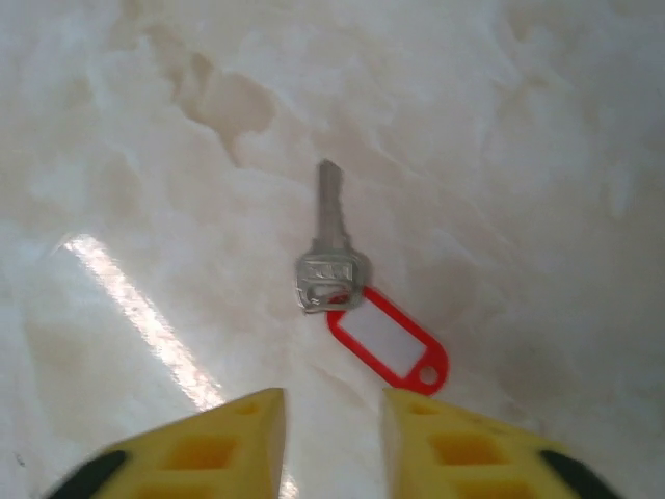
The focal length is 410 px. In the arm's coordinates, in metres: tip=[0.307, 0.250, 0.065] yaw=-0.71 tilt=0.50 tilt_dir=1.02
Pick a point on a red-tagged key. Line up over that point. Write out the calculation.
Red-tagged key: at (389, 342)
Going straight down, the gripper lands at: (347, 358)
Offset right in the image ~ 0.015 m
Offset up in the image ~ 0.006 m
Image right, in the arm's axes = (cos(yaw), sin(yaw)) = (cos(-0.71), sin(-0.71)) = (0.758, -0.652)
Image up, in the arm's axes = (-sin(yaw), cos(yaw)) = (0.652, 0.758)
Move = offset right * image right + offset up * image up = 0.015 * (0.758, -0.652) + 0.006 * (0.652, 0.758) = (0.015, -0.005) m
Goal = tip + move = (0.307, 0.250) + (0.015, -0.005) = (0.322, 0.245) m
Distance to move = sqrt(0.015**2 + (-0.005)**2) = 0.016 m
Lined up already (within 0.02 m)? 0.016 < 0.02, so yes
